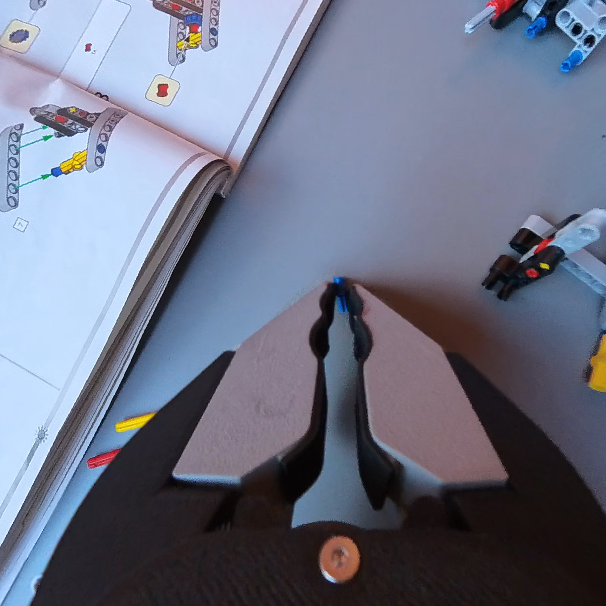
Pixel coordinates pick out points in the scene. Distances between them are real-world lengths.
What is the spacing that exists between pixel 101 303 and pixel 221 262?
49 mm

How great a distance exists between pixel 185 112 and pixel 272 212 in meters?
0.063

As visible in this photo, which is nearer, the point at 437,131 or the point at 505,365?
the point at 505,365

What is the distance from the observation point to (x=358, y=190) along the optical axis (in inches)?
6.39

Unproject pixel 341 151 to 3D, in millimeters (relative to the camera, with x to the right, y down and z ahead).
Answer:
(20, -73, 167)

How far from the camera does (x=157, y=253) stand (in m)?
0.149

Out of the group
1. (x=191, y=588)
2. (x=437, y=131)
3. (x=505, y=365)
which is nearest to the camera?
(x=191, y=588)

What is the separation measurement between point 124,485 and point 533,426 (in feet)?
0.272

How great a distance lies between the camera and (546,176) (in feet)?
0.502

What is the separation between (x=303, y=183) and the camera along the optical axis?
0.545 ft

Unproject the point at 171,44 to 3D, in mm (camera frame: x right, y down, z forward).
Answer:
(-61, -125, 182)

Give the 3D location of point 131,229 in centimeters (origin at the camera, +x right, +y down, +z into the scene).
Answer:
(-6.4, -2.8, 14.2)

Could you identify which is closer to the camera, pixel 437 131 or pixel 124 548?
pixel 124 548

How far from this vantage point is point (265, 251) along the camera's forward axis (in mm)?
162

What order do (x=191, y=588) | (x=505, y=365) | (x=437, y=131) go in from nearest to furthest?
1. (x=191, y=588)
2. (x=505, y=365)
3. (x=437, y=131)

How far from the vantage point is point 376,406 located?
7.6 centimetres

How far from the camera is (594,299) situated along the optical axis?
0.459 feet

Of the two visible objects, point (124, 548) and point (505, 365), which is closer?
point (124, 548)

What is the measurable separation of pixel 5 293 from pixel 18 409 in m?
0.045

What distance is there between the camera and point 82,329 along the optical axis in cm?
14.3

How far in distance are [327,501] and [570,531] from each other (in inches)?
4.10

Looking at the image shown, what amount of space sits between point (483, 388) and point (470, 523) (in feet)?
0.112

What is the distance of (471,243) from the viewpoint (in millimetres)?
151
